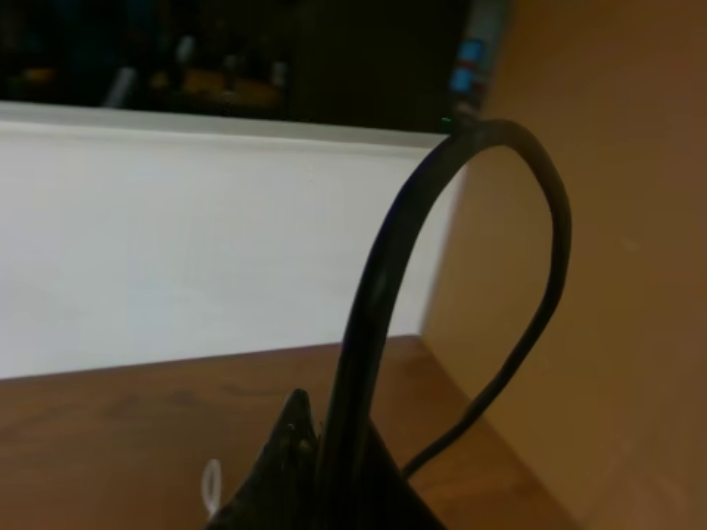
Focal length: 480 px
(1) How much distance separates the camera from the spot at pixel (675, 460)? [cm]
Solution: 54.2 cm
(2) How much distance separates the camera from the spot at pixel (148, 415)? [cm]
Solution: 65.5 cm
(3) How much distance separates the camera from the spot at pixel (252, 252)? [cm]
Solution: 71.6 cm
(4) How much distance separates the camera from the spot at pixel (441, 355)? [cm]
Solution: 90.2 cm
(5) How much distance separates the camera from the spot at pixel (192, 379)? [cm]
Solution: 73.8 cm
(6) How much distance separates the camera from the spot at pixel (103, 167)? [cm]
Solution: 56.7 cm
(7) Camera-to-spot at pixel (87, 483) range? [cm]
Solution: 54.5 cm
